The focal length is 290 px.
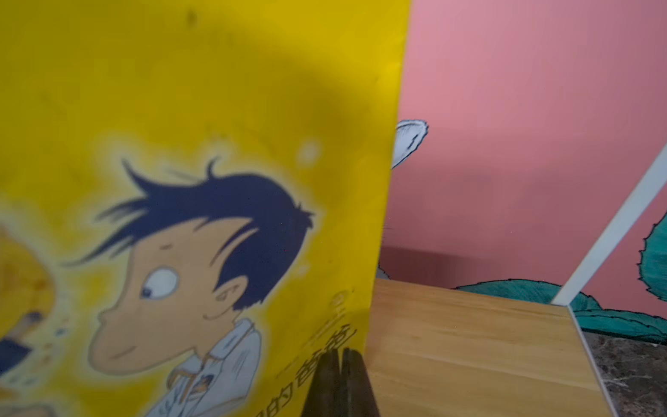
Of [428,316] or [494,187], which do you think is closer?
[428,316]

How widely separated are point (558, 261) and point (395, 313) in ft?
0.98

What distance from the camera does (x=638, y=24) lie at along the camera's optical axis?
9.23 inches

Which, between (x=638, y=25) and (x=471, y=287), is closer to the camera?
(x=638, y=25)

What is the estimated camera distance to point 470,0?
0.822 ft

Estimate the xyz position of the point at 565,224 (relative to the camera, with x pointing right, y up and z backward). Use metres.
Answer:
(0.285, -0.018, -0.351)

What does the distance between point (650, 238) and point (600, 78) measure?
0.676 feet

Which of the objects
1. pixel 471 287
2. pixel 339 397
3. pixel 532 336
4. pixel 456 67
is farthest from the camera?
pixel 471 287

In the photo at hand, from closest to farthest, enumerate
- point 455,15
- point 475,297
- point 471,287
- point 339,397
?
point 339,397
point 475,297
point 455,15
point 471,287

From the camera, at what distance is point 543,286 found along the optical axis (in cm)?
41.0

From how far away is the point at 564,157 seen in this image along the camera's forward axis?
30.9 cm

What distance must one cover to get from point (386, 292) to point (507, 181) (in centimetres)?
21.3

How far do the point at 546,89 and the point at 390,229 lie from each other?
0.764ft

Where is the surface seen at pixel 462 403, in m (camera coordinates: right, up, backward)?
(0.080, -0.112, -0.179)

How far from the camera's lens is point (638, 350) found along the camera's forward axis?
1.289ft

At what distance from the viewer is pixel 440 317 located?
22.1cm

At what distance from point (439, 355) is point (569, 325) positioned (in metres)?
0.10

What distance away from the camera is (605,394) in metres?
0.18

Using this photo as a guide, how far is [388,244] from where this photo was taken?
435 millimetres

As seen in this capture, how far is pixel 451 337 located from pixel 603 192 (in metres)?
0.27

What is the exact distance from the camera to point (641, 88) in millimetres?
258

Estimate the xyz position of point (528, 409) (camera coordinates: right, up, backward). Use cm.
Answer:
(11.8, -11.3, -17.5)

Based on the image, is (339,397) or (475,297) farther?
(475,297)
